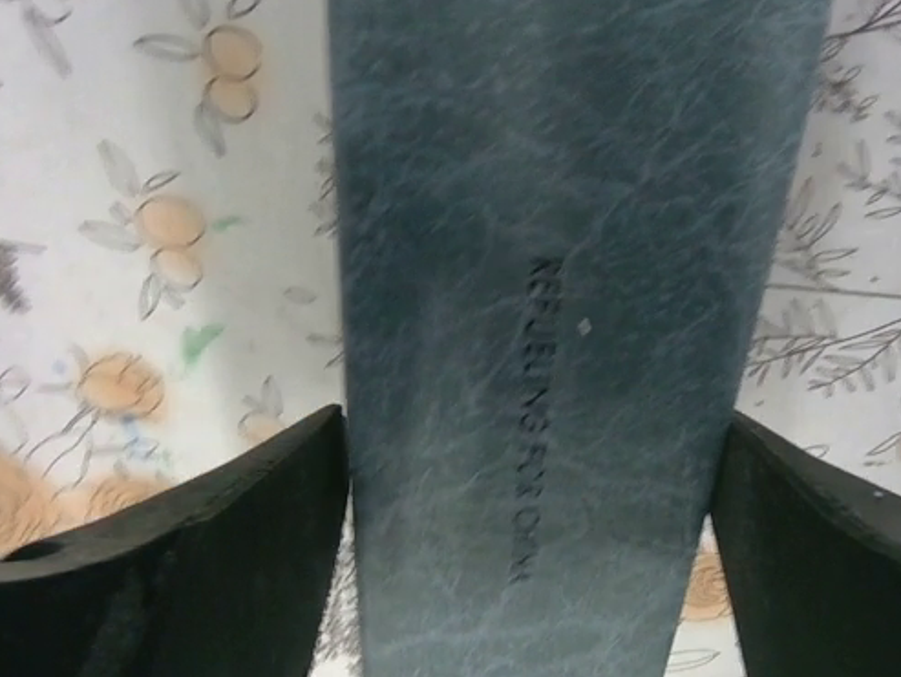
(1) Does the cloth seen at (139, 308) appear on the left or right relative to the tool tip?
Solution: Left, that's it.
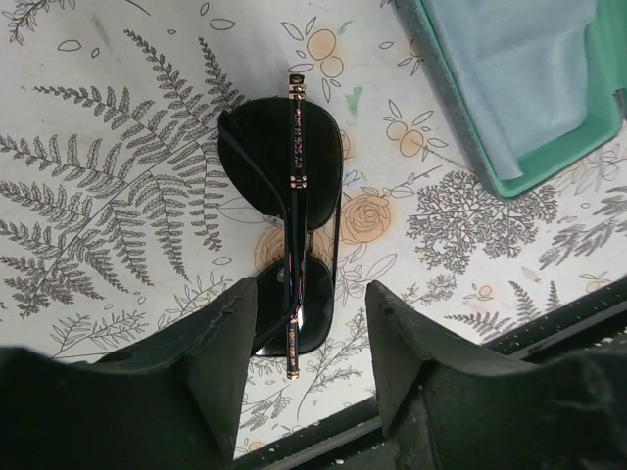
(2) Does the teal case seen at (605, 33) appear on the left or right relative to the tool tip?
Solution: Right, that's it.
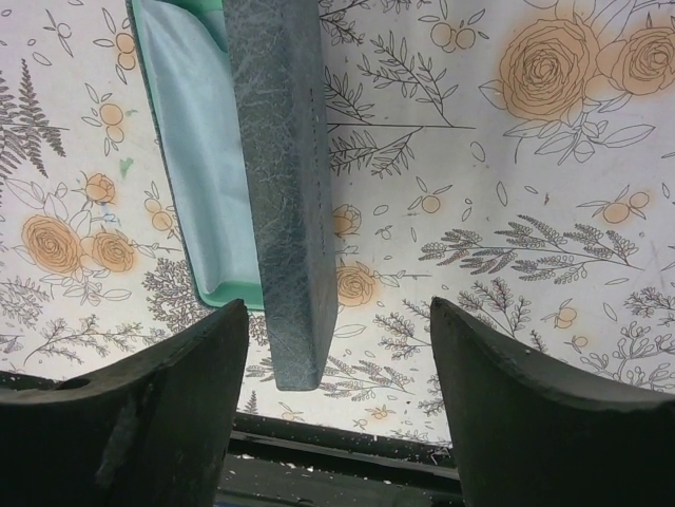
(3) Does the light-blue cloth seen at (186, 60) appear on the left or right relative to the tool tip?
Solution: Left, that's it.
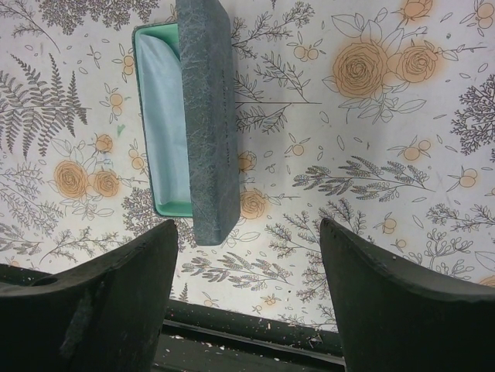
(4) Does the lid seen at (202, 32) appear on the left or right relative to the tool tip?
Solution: Left, that's it.
